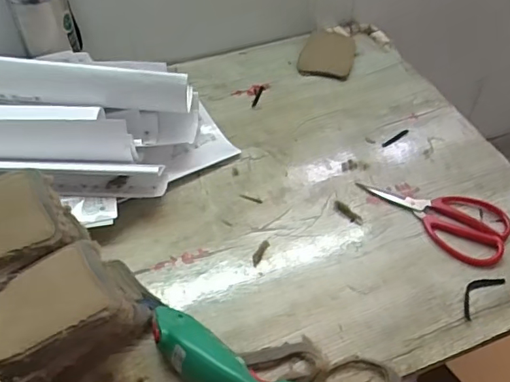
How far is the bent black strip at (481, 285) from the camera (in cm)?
58.0
